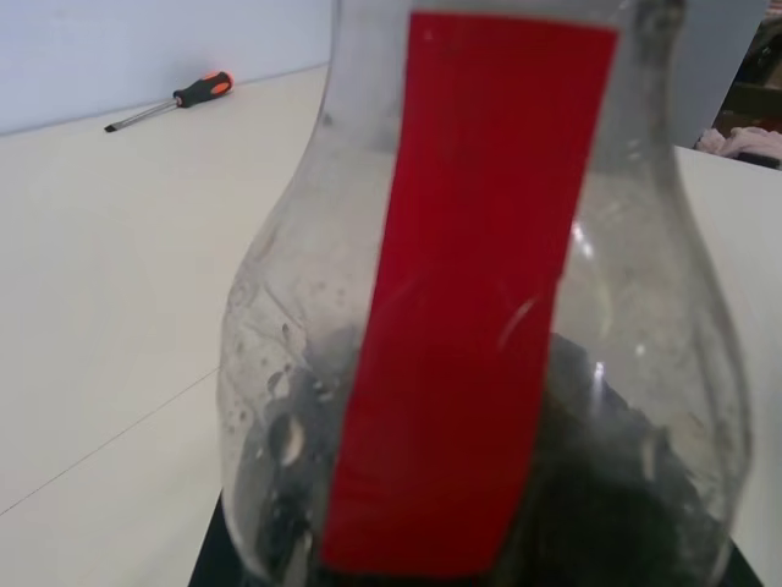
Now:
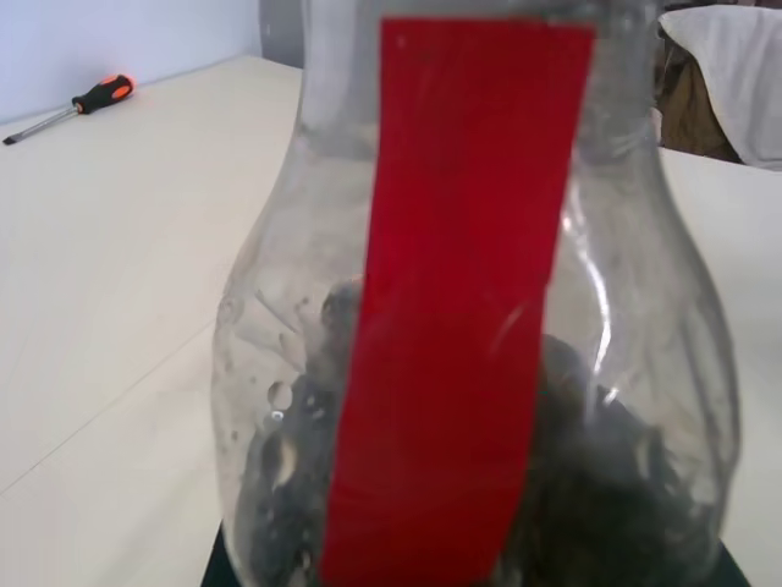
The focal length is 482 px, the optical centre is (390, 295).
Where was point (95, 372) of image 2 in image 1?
[158, 384]
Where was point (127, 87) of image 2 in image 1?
[227, 84]
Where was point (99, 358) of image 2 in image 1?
[164, 369]
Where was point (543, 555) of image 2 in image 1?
on the gripper
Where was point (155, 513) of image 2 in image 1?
hidden
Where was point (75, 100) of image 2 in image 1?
[176, 94]
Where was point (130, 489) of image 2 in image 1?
[177, 537]
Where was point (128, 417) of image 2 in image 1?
[186, 445]
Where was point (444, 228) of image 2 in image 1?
moved
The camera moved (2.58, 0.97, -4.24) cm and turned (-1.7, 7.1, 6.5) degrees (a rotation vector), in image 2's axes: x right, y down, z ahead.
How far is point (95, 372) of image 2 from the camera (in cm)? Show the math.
Same point in image 1: (158, 384)
Lens distortion: small
Corrected for the turn = (158, 384) rotated by (1.7, -7.1, -6.5) degrees = (93, 406)
Disparity in y = 406 − 372 = 34 px
Pixels from centre = 406 − 295 = 111 px
Depth = (focal length × move down − pixels from centre × move ahead) / disparity = (482 × 0.97 − 111 × (-4.24)) / 34 = (467.54 − (-470.64)) / 34 = 938.18 / 34 = 27.6 cm
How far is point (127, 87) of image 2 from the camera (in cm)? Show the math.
Same point in image 1: (227, 84)
Lens distortion: small
Corrected for the turn = (227, 84) rotated by (1.7, -7.1, -6.5) degrees = (129, 79)
Disparity in y = 79 − 87 = -8 px, too small to triangulate
Depth by eye ≈ 61.3 cm
